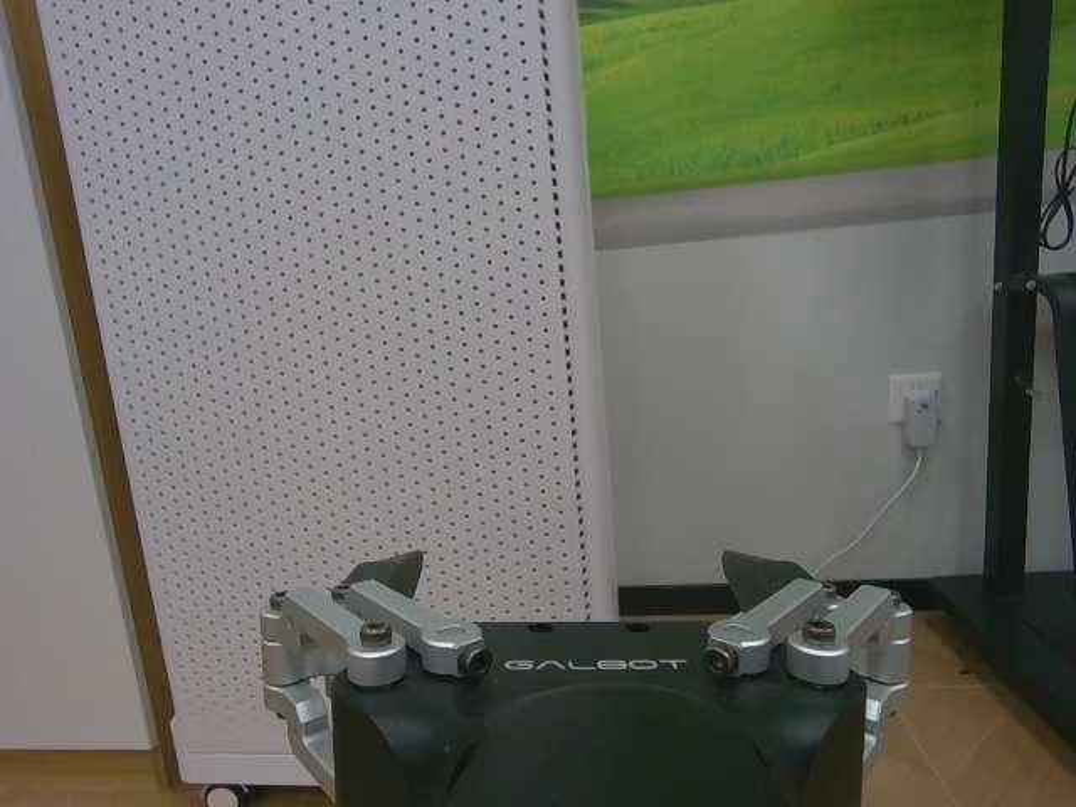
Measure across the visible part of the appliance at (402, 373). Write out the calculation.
Physical size ≈ 54.9 cm
Edge pixels: (113, 395), (601, 358)
Size in pixels = √((601 - 113)² + (395 - 358)²) = 489 px
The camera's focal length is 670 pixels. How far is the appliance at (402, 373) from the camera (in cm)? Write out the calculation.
Depth = focal length · physical size / size in pixels = 670 · 54.9 / 489 = 75.2 cm
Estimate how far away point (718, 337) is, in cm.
115.3
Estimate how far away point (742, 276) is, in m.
1.126
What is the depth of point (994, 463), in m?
1.021
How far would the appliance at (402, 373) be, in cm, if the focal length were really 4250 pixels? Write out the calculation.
Depth = focal length · physical size / size in pixels = 4250 · 54.9 / 489 = 477.1 cm
